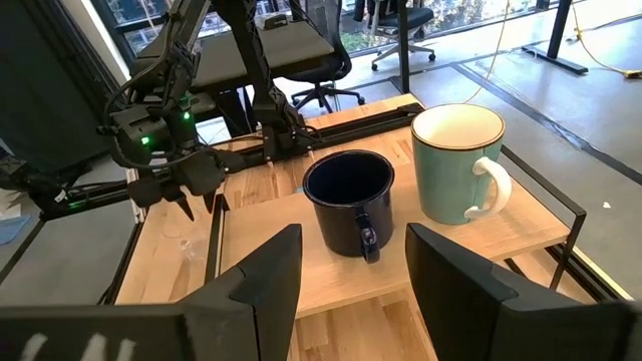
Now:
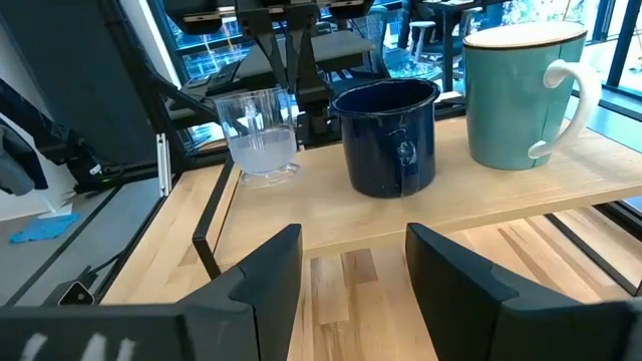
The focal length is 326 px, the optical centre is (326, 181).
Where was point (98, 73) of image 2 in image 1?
[30, 61]
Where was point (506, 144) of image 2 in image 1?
[447, 208]
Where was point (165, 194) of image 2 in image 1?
[140, 220]
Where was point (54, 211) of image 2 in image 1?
[1, 213]
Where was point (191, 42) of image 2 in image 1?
[132, 17]
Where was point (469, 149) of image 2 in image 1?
[420, 204]
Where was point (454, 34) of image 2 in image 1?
[408, 6]
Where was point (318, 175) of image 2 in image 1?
hidden
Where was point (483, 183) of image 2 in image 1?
hidden
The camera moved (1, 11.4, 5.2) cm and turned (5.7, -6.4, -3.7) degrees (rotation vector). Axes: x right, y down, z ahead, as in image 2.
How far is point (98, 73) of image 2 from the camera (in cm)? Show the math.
Same point in image 1: (30, 61)
Lens distortion: small
Without the rotation = (30, 61) rotated by (-5.7, 6.4, 3.7) degrees = (104, 90)
Disparity in y = 90 − 73 = 17 px
Pixels from centre = 90 − 181 = -91 px
Depth = (focal length × move down − pixels from centre × move ahead) ÷ disparity = (326 × 11.4 − (-91) × 5.2) ÷ 17 = (3716.4 − (-473.2)) ÷ 17 = 4189.6 ÷ 17 = 246.4 cm
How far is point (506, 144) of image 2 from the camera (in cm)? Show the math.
Same point in image 1: (447, 208)
Lens distortion: small
Without the rotation = (447, 208) rotated by (-5.7, 6.4, 3.7) degrees = (489, 253)
Disparity in y = 253 − 144 = 109 px
Pixels from centre = 253 − 181 = 72 px
Depth = (focal length × move down − pixels from centre × move ahead) ÷ disparity = (326 × 11.4 − 72 × 5.2) ÷ 109 = (3716.4 − 374.4) ÷ 109 = 3342 ÷ 109 = 30.7 cm
